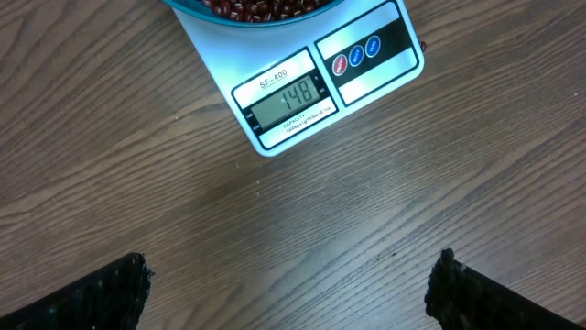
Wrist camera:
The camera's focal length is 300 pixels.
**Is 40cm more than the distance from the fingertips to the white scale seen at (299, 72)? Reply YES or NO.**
YES.

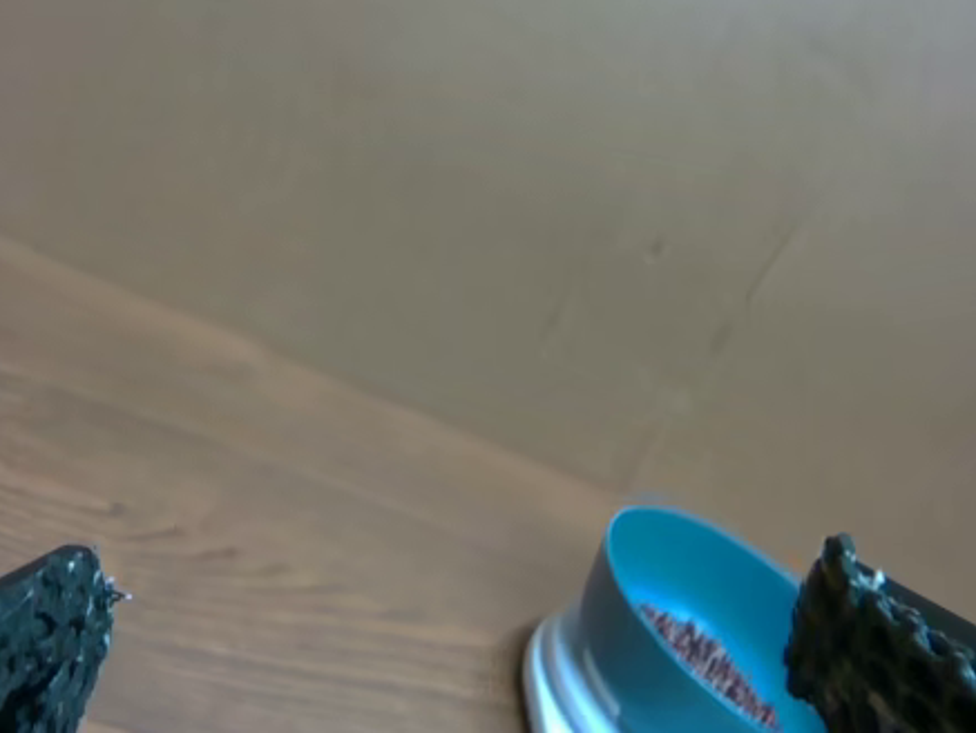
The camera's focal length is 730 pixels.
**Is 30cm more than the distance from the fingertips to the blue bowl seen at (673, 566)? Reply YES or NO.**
NO.

